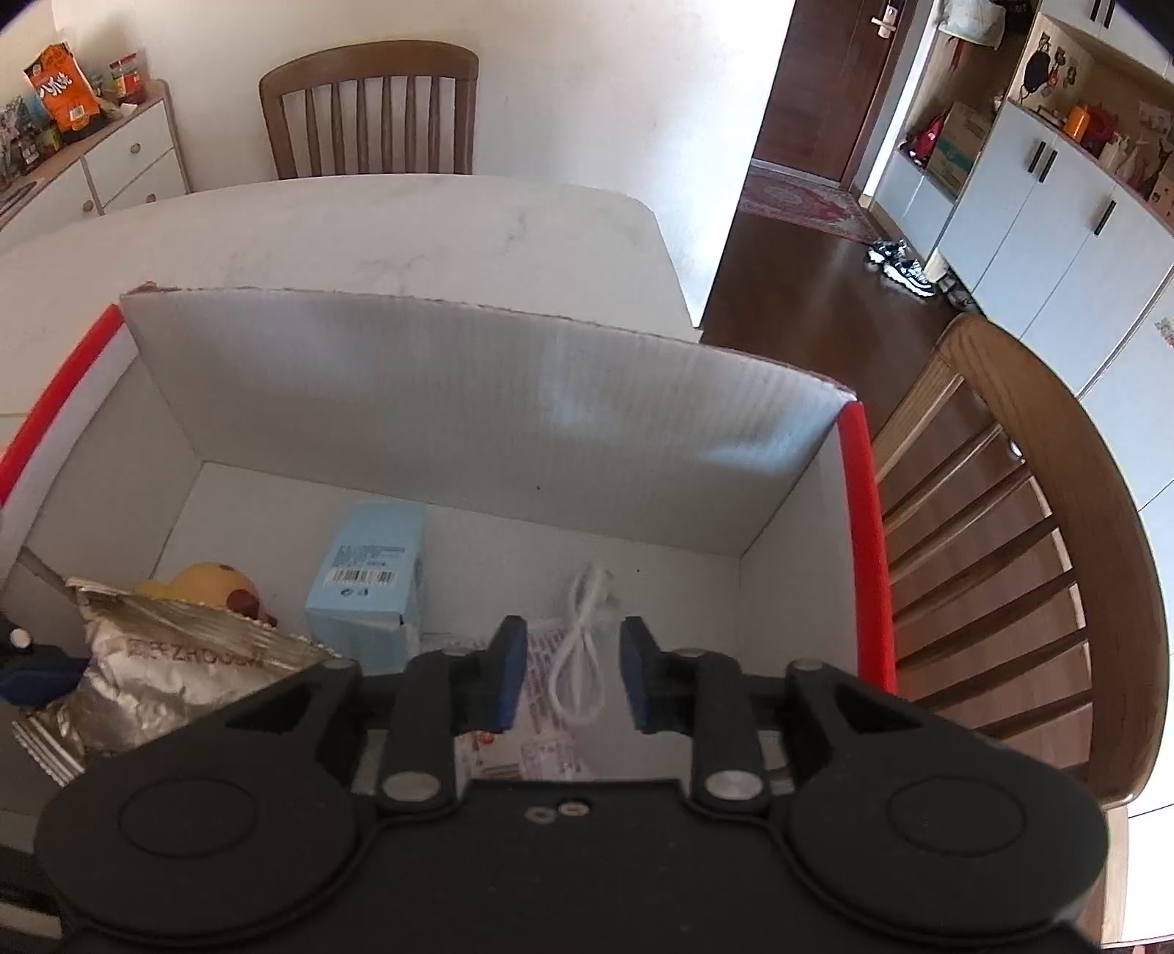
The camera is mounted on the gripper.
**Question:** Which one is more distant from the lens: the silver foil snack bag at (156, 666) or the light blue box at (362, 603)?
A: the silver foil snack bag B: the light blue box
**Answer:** B

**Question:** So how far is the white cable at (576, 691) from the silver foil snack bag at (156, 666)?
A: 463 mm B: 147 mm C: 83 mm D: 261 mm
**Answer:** B

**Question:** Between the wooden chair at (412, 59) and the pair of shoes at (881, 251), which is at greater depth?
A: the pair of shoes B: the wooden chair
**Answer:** A

